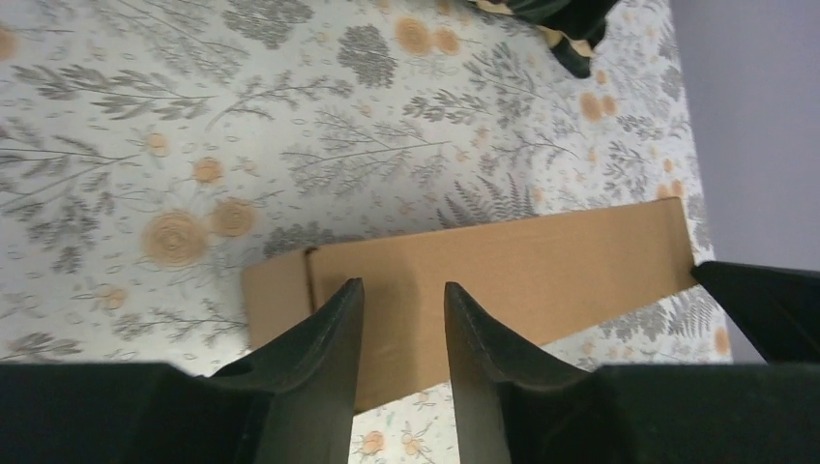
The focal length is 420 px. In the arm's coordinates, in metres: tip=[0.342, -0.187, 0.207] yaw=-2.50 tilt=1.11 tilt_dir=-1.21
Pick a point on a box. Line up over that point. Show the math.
Box: pixel (559, 271)
Going straight down, the gripper lands at: (388, 290)
Offset right in the image ~ 0.098 m
Offset up in the image ~ 0.012 m
Image right, in the arm's axes = (cos(yaw), sin(yaw)) = (cos(-2.50), sin(-2.50)) = (-0.801, -0.598)
Image up, in the arm's axes = (-sin(yaw), cos(yaw)) = (0.598, -0.801)
Move = offset right * image right + offset up * image up = 0.098 * (-0.801, -0.598) + 0.012 * (0.598, -0.801) = (-0.071, -0.068) m
Target = tip + move = (0.342, -0.187) + (-0.071, -0.068) = (0.271, -0.255) m
Distance to move = sqrt((-0.071)**2 + (-0.068)**2) = 0.098 m
Lined up already (within 0.02 m)? 0.098 >= 0.02, so no
